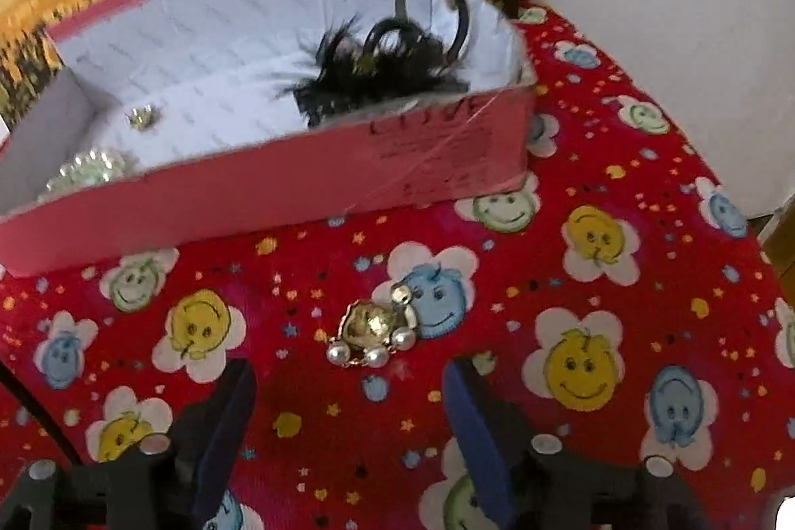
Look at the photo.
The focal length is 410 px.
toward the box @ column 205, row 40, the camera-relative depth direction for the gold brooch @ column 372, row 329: farther
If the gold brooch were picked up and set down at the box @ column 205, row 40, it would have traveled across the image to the left.
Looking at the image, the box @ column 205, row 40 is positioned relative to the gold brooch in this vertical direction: up.
